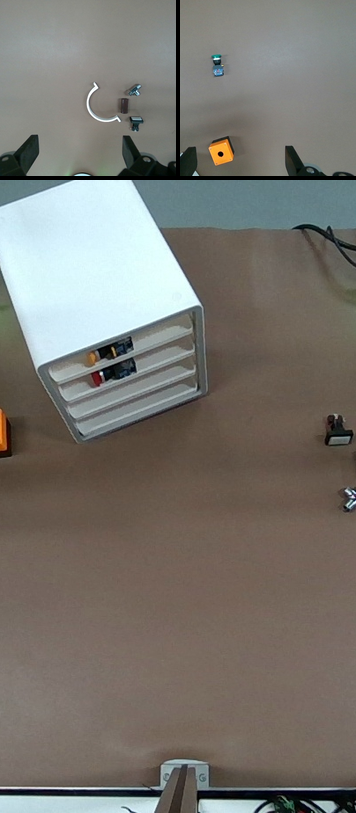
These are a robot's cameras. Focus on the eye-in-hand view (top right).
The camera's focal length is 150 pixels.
> Does the orange box located at [221, 150] measure less than 0.13 meters from side to side? Format: JSON
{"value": true}
> From this vantage point, how far off is the orange box located at [221, 150]? (Unit: m) Format: JSON
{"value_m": 0.570}
> How far back from the lens is the green button located at [218, 65]? (Unit: m) Format: JSON
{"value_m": 0.561}
